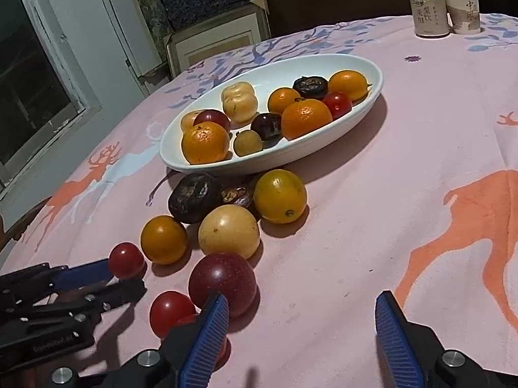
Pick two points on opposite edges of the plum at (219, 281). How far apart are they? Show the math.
True size ≈ 3.9 cm
Endpoints: (192, 271), (257, 295)
Size in the image = √((257 − 192)² + (295 − 271)²) = 69 px
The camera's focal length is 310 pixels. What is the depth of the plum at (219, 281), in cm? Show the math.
Distance = focal length × true size / size in the image = 310 × 3.9 / 69 = 17.5 cm
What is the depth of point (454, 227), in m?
0.169
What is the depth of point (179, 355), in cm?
7.8
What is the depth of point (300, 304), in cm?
17.3
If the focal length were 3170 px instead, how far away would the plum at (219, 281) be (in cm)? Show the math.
Distance = focal length × true size / size in the image = 3170 × 3.9 / 69 = 179.2 cm
